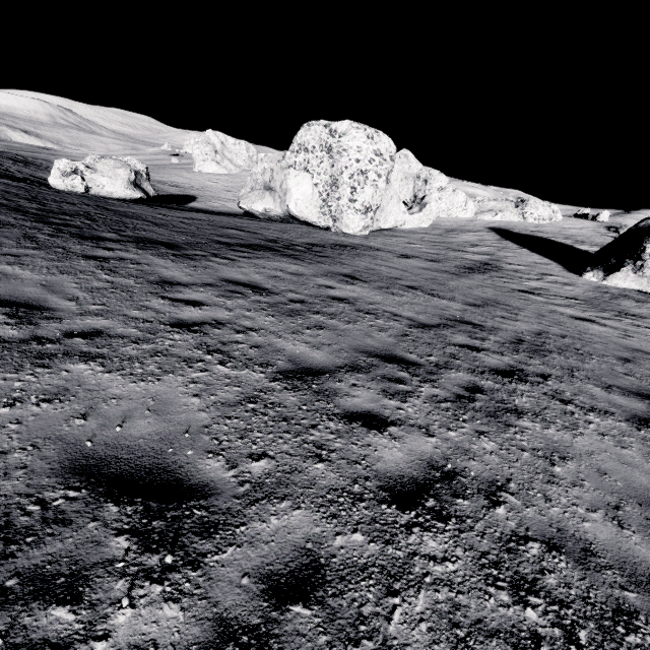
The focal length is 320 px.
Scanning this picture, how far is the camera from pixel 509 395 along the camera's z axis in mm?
5352

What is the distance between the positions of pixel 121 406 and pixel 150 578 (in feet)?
5.86

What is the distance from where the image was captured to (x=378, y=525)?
2.68 m

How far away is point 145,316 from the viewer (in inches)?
208

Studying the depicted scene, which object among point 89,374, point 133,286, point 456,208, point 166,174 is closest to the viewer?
point 89,374

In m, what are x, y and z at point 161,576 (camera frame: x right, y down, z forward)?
(-1.02, 1.58, 2.04)

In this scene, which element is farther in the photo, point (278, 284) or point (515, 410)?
point (278, 284)

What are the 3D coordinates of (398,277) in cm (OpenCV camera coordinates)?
(286, -183, 1261)

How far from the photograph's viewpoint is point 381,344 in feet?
20.3

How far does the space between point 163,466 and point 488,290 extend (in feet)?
45.4

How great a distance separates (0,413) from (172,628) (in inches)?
98.6

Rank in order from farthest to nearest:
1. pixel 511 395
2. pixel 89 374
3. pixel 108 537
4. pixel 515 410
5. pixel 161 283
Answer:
pixel 161 283, pixel 511 395, pixel 515 410, pixel 89 374, pixel 108 537

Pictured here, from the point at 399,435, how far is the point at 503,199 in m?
44.5

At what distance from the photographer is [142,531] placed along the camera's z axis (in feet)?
7.40

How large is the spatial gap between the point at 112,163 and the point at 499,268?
26.2m

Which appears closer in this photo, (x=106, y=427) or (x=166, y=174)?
(x=106, y=427)

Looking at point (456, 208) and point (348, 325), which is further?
point (456, 208)

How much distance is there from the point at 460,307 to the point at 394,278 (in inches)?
113

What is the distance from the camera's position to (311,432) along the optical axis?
355 cm

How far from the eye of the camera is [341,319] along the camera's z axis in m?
7.04

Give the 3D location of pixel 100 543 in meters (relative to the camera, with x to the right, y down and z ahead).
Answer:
(-1.48, 1.44, 2.13)

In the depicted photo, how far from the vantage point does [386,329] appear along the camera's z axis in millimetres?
7031

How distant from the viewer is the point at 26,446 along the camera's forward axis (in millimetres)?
2680
